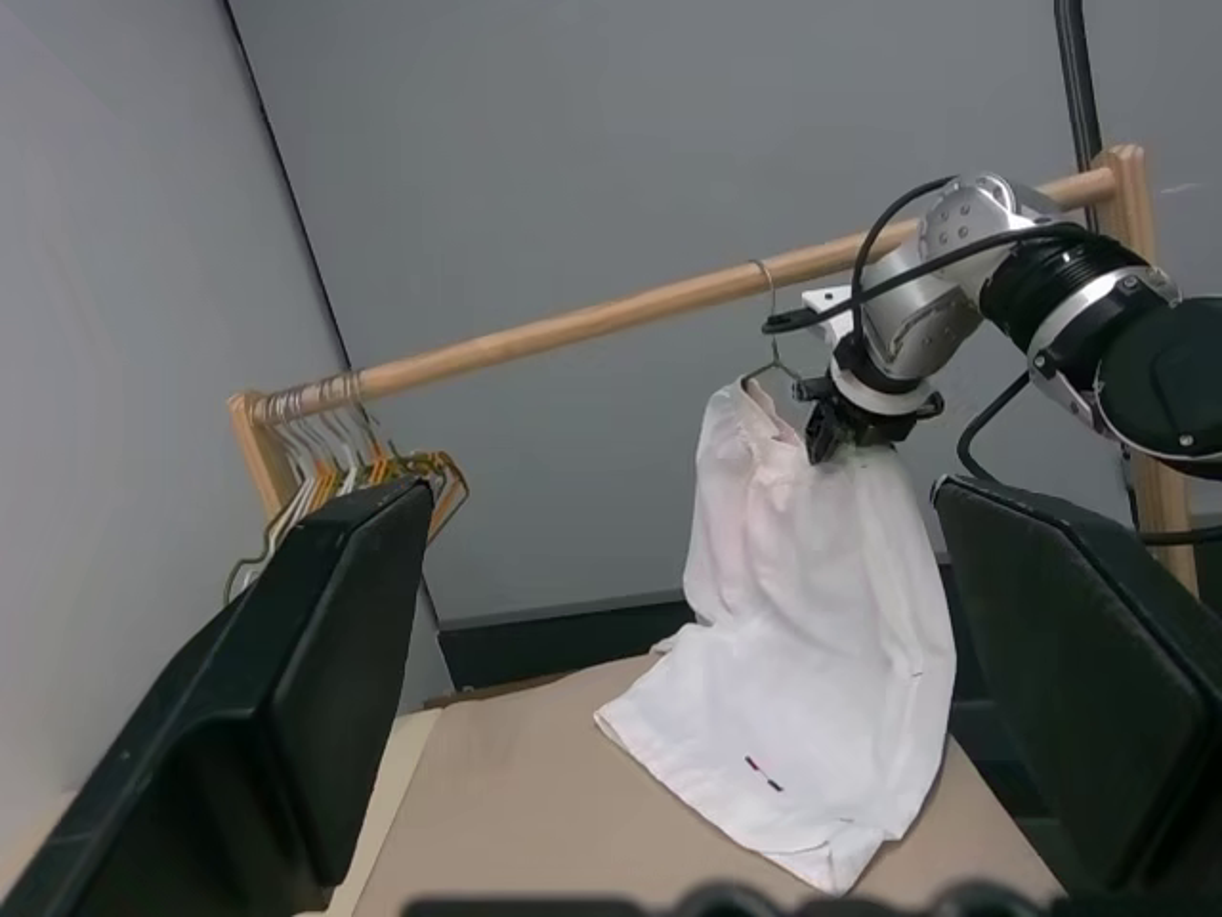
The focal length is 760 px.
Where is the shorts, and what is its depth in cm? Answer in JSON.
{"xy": [814, 631], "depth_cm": 57.1}
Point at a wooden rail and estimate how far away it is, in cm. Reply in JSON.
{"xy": [631, 306], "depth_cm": 58.5}
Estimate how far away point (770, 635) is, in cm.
60.2
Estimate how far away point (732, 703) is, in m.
0.562
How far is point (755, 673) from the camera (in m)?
0.579
